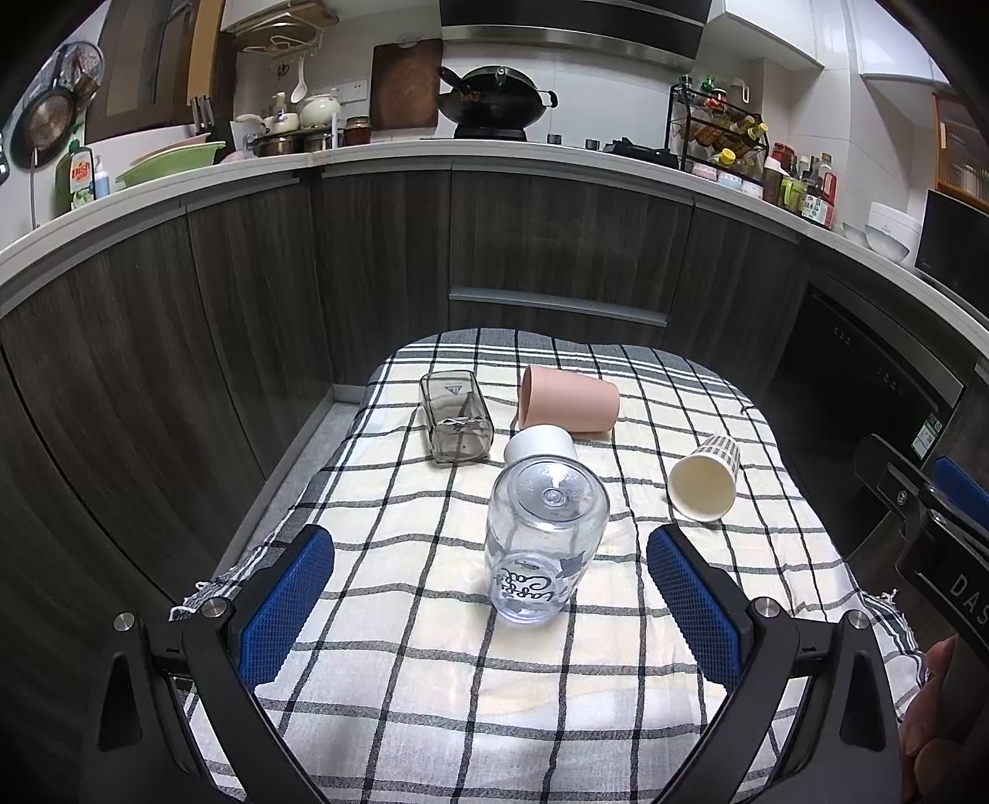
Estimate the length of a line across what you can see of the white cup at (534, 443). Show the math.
True span: about 6.0 cm
Endpoints: (505, 446), (572, 441)
Apparent span = sqrt((572 - 505)^2 + (446 - 441)^2) = 67 px
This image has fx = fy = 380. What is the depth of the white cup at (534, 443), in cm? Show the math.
Distance from the camera = focal length * true span / apparent span = 380 * 6.0 / 67 = 34.0 cm
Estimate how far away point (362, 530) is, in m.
0.31
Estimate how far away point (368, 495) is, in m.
0.34
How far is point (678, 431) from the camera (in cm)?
45.0
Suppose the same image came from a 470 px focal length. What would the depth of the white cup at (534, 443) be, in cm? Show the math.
Distance from the camera = focal length * true span / apparent span = 470 * 6.0 / 67 = 42.1 cm
